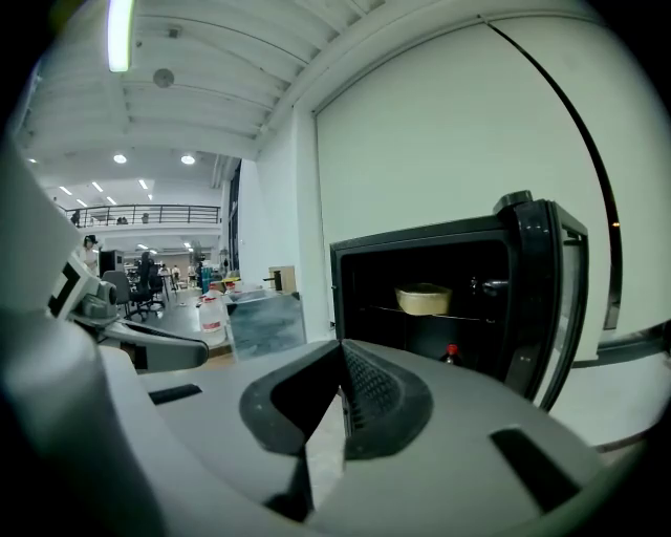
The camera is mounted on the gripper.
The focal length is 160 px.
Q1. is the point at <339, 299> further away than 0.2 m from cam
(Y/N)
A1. Y

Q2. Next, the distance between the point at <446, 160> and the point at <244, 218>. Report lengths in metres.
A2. ~2.586 m

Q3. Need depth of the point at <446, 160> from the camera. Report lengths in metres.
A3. 0.577 m from the camera.

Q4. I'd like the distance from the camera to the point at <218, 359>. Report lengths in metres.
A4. It's 1.292 m away.

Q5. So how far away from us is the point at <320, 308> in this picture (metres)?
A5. Around 1.235 m.

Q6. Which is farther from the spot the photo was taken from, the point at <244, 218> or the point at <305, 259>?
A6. The point at <244, 218> lies farther out.

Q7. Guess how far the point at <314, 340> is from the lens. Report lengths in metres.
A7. 1.186 m, roughly.

